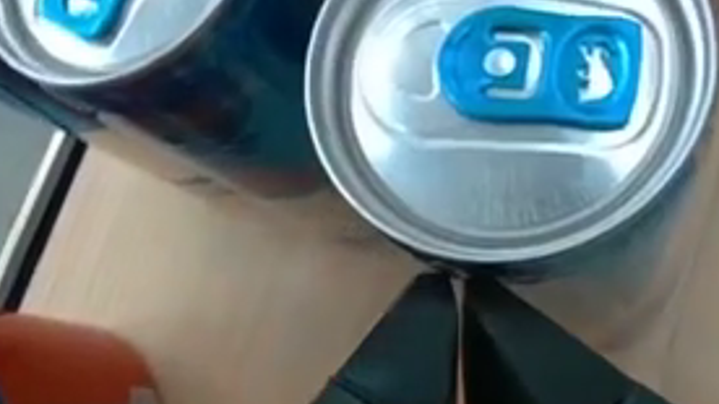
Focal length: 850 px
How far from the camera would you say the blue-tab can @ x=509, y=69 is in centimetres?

10.3 centimetres

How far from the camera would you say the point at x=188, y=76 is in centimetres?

12.7 centimetres

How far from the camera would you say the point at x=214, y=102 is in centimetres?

13.5 centimetres

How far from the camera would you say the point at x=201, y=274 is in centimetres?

26.2 centimetres

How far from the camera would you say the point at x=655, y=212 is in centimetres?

9.9 centimetres

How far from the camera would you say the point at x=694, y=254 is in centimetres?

26.0 centimetres

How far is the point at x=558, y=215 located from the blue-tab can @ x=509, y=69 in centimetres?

1.9 centimetres

